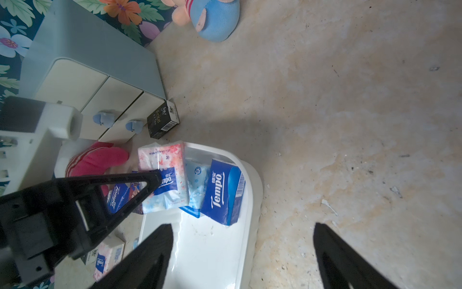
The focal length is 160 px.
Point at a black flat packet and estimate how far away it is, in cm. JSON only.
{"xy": [163, 122], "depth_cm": 31.0}
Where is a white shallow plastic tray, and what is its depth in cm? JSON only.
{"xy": [212, 250], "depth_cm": 24.9}
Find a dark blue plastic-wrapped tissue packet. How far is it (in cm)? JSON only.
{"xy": [222, 193], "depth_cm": 20.3}
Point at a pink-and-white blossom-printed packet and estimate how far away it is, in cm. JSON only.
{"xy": [165, 160], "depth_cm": 19.1}
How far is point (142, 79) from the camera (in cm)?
30.9
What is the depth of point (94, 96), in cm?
26.8
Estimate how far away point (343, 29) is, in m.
0.207
